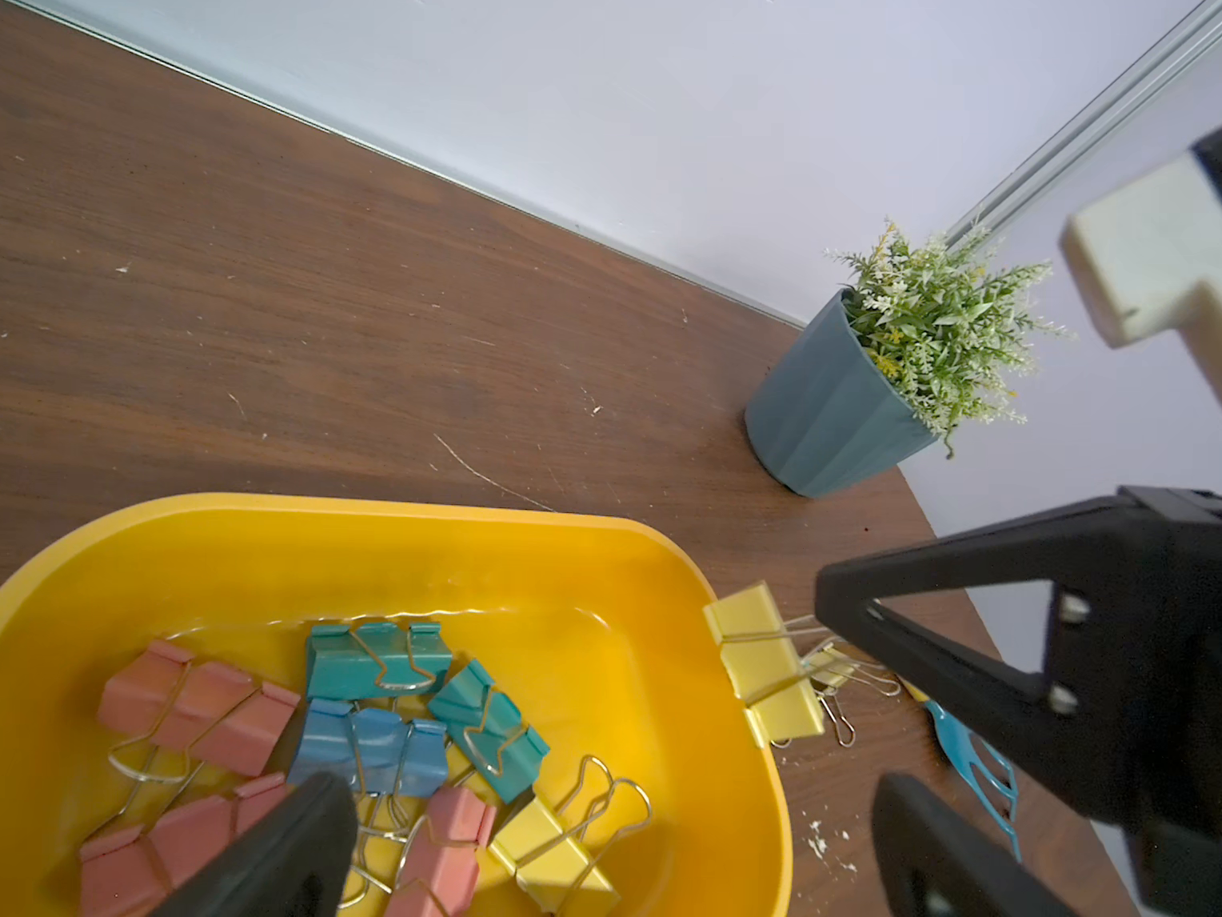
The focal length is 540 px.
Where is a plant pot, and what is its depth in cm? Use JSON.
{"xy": [831, 425], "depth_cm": 40.8}
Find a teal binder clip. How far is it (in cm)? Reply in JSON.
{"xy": [495, 738], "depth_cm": 22.1}
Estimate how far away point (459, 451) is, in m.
0.305
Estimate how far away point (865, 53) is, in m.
0.451
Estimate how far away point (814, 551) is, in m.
0.445
